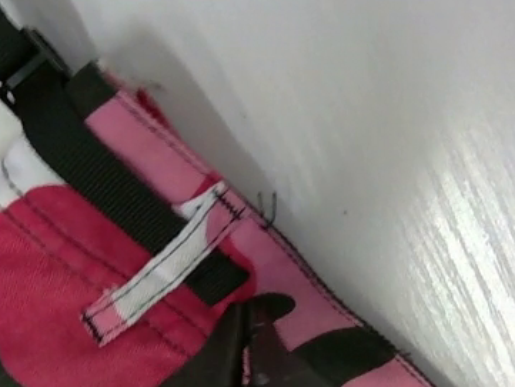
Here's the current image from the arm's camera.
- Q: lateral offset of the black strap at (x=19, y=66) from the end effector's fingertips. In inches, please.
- 2.1 inches to the left, approximately.
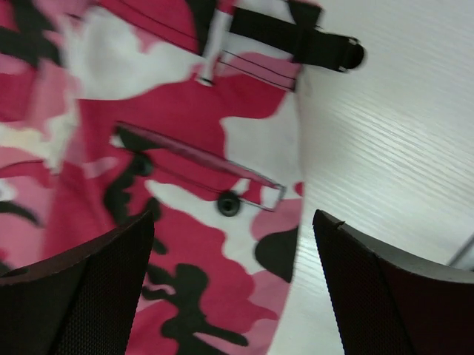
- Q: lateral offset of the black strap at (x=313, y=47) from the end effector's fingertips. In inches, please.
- 2.0 inches to the right, approximately.
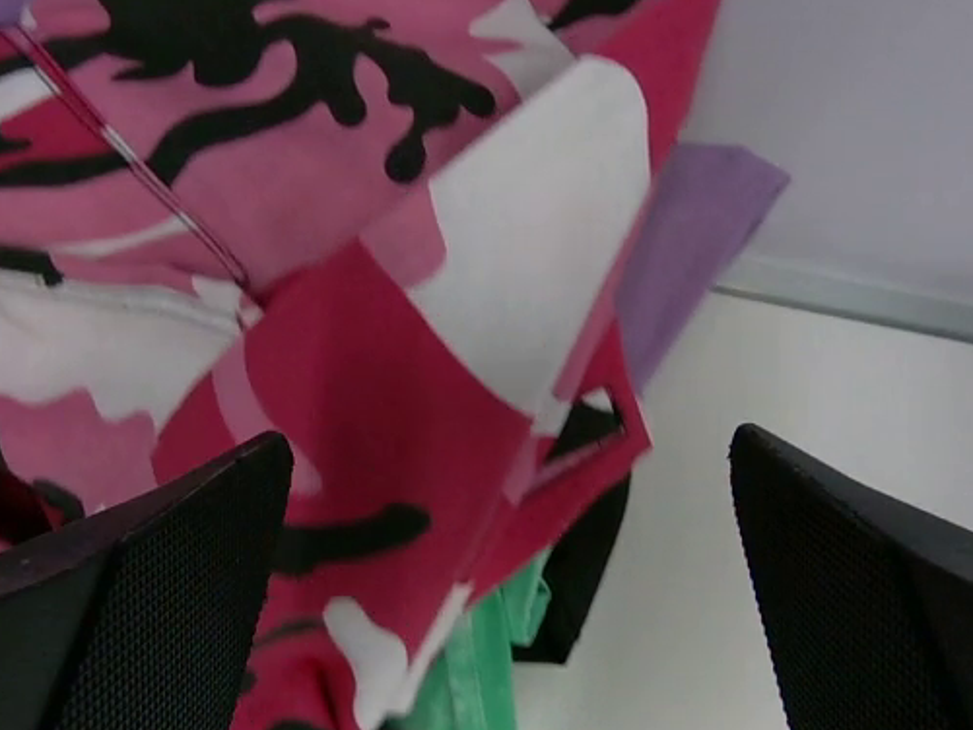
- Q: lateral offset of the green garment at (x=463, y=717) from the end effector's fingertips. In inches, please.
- 0.7 inches to the left, approximately.
